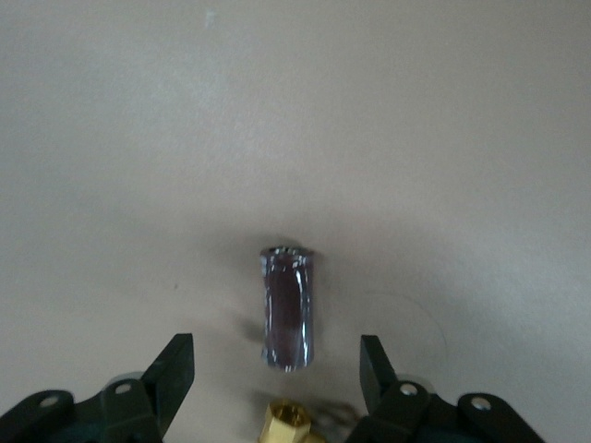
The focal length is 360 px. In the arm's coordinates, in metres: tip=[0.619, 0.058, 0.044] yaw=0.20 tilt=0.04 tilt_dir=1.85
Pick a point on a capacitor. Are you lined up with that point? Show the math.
Capacitor: at (287, 306)
Spot straight below the gripper: (279, 339)
Offset right in the image ≈ 0.005 m
Offset up in the image ≈ 0.018 m
Image right, in the arm's axes = (cos(yaw), sin(yaw)) = (cos(0.20), sin(0.20)) = (0.980, 0.199)
Image up, in the arm's axes = (-sin(yaw), cos(yaw)) = (-0.199, 0.980)
Move = offset right · image right + offset up · image up = 0.005 · (0.980, 0.199) + 0.018 · (-0.199, 0.980) = (0.001, 0.019) m
Goal = tip + move = (0.619, 0.058) + (0.001, 0.019) = (0.620, 0.077) m
Length of the move = √(0.001² + 0.019²) = 0.019 m
Lined up (within 0.02 m)? 0.019 < 0.02, so yes
